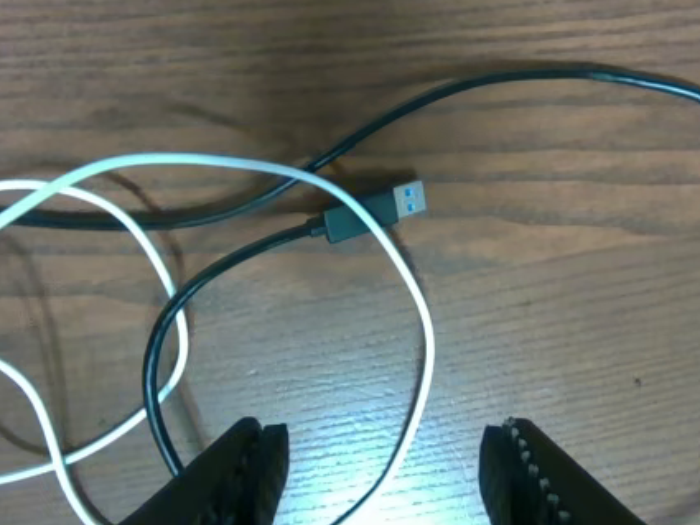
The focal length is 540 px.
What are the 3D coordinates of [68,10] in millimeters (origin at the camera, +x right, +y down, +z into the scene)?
(-101, -91, 198)

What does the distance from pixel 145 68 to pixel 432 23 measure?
10.8 centimetres

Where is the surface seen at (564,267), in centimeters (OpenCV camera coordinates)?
(8.5, 0.2, 20.7)

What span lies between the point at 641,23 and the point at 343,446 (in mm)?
205

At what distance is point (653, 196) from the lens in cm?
20.7

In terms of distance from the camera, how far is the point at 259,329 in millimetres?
204

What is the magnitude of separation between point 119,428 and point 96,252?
0.215ft

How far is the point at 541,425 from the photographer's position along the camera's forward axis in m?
0.21

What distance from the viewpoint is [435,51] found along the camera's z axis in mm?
203

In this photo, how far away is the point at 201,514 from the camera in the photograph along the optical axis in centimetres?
6.6

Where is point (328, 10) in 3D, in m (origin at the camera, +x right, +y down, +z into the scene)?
(-0.008, -0.095, 0.201)

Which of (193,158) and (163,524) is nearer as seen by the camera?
(163,524)

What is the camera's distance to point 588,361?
209 mm

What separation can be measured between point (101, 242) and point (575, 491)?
0.18 metres

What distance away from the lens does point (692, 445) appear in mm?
212

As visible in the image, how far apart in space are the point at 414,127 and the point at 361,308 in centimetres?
7.2

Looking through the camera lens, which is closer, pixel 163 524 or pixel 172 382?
pixel 163 524

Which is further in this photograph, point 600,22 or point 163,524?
point 600,22

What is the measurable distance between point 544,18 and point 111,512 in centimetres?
25.1

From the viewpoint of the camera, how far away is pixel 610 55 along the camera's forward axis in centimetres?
20.5

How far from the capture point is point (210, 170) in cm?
20.2
